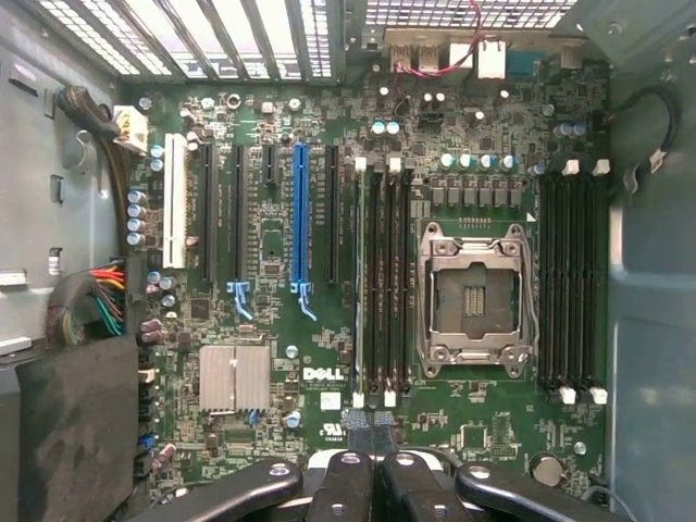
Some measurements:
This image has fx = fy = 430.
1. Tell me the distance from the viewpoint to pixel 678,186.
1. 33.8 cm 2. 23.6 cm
2
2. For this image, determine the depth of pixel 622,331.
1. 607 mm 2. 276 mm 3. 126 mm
2
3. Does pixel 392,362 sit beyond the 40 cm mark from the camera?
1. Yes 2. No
2
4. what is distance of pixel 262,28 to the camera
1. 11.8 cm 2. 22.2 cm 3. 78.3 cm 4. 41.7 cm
2
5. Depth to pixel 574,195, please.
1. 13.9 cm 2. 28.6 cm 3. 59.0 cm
2
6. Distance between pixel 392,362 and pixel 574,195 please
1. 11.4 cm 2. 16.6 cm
2
